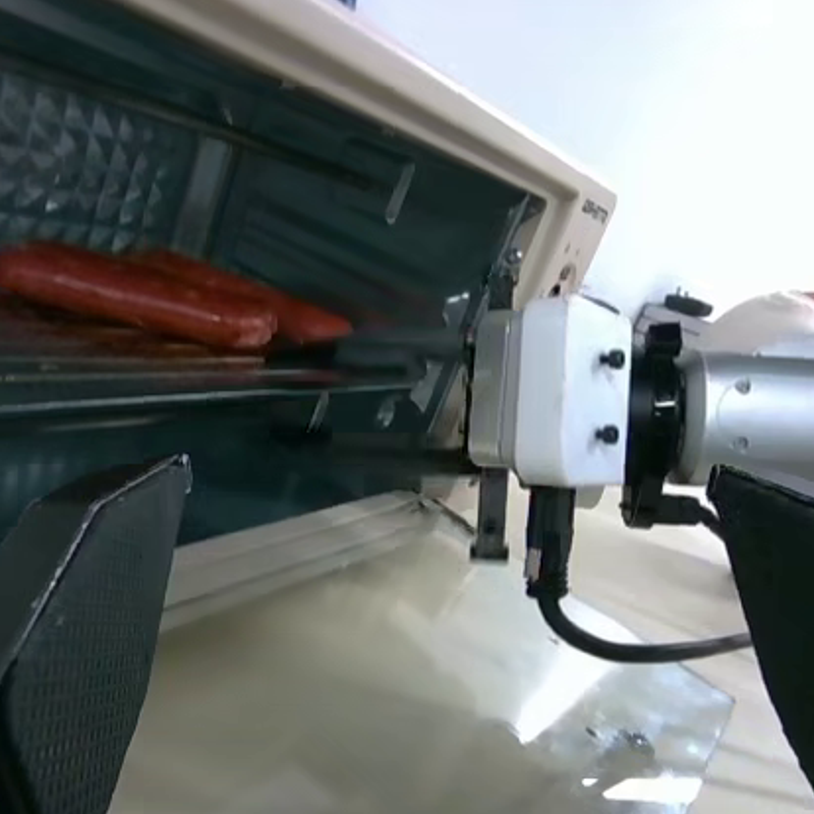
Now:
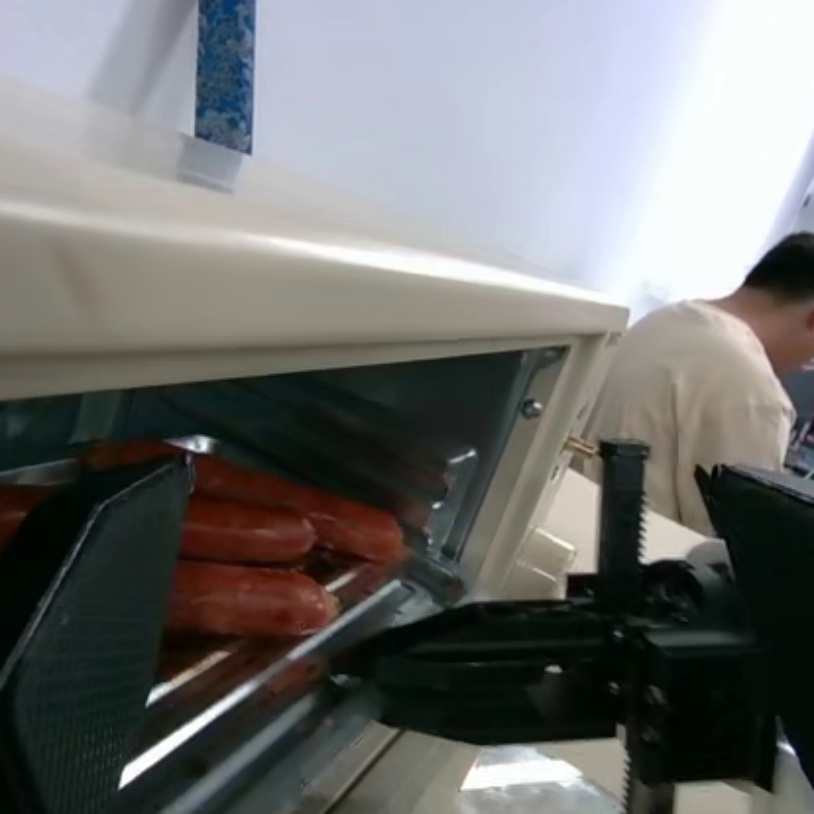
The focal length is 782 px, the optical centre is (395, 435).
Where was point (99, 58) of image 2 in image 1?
hidden
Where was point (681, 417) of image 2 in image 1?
hidden
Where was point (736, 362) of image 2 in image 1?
out of view
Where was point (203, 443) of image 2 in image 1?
hidden
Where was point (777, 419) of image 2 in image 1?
out of view
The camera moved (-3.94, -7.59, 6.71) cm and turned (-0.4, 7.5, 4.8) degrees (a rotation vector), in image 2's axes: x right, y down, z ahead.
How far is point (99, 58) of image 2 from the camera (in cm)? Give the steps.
Match in image 1: hidden, so can't triangulate
Depth ≈ 55.8 cm
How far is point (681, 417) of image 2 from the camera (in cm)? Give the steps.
Match in image 1: hidden, so can't triangulate
Depth ≈ 125.1 cm
